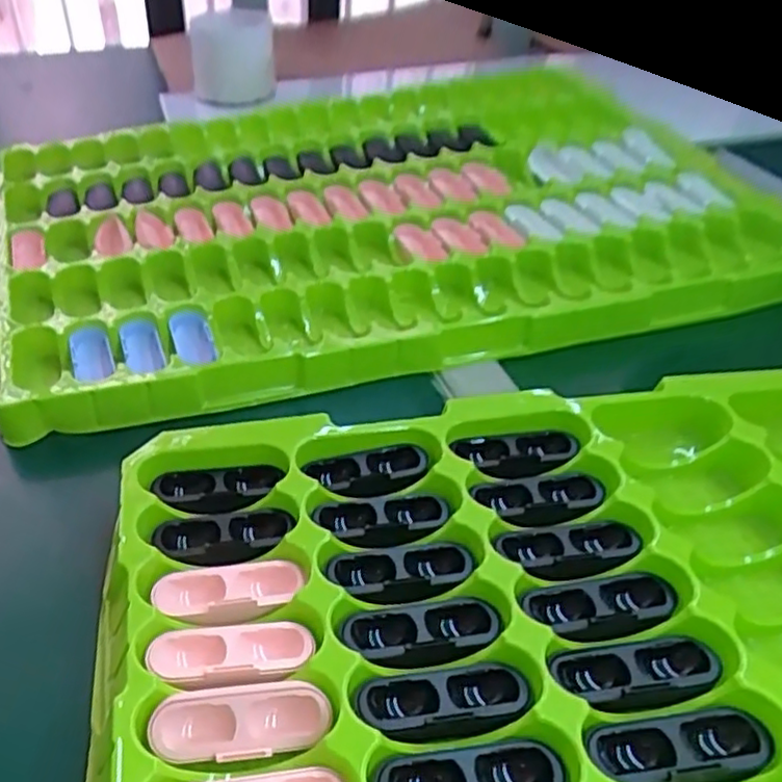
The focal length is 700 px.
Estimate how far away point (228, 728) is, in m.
0.248
